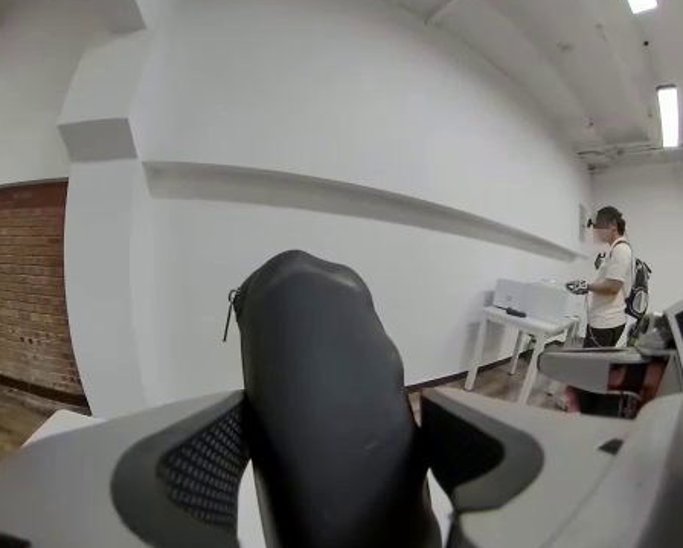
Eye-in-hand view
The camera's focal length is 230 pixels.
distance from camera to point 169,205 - 34.6 in
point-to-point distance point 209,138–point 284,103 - 14.2 in
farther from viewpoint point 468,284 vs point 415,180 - point 468,284
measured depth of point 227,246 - 39.9 in
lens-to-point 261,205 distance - 41.1 in
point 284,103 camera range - 34.3 in
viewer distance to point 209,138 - 30.8 in
